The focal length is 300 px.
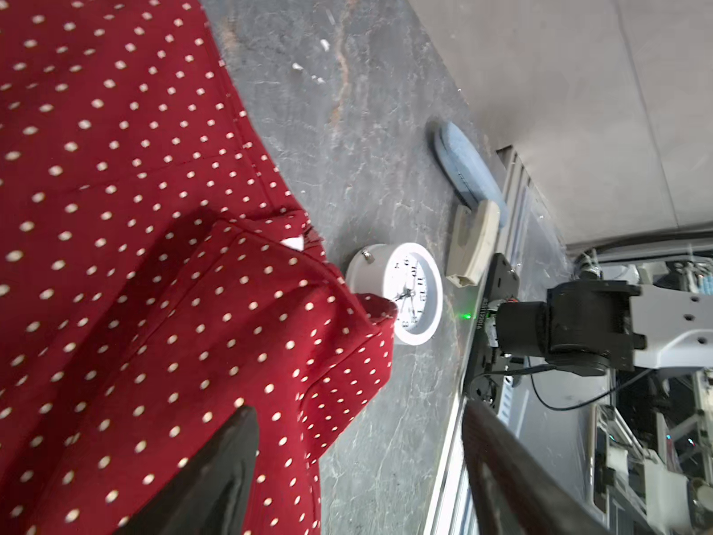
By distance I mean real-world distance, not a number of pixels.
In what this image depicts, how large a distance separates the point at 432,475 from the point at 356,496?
0.10 metres

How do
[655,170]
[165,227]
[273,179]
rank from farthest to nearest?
[655,170], [273,179], [165,227]

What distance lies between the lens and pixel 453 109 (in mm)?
420

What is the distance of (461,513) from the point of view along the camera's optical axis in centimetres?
32.5

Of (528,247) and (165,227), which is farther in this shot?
(528,247)

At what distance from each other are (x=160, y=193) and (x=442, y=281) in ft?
0.94

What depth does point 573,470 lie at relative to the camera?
520 millimetres

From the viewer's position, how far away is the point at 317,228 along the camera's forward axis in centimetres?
25.2

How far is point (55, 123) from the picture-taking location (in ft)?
0.46

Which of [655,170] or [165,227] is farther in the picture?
[655,170]

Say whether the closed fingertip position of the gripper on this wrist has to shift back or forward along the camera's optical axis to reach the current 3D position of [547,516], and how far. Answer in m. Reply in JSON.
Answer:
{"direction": "back", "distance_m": 0.044}

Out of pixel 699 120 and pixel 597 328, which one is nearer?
pixel 597 328

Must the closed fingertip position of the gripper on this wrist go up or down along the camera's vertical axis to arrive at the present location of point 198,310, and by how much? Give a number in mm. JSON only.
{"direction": "up", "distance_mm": 29}

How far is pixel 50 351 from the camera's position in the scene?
13.5 centimetres

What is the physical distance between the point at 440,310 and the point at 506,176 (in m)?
0.34

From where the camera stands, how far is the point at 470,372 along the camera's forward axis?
35.4 cm

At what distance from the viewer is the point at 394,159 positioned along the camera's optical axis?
1.064 ft

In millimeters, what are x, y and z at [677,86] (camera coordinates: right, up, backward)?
(416, 219, -371)

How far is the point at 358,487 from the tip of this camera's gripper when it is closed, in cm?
19.4

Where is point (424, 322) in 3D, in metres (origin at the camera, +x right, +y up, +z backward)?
(0.060, -0.044, -0.263)

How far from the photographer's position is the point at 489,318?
0.38 metres

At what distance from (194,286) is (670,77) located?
579mm

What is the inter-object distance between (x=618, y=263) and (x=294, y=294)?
70.9 cm

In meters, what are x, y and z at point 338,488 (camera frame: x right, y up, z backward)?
(-0.014, -0.160, -0.238)

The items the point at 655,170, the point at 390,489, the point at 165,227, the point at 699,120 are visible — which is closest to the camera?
the point at 165,227

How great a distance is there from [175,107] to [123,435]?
0.529ft

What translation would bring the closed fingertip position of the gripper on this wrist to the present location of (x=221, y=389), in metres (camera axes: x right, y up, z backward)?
(-0.058, -0.001, -0.032)
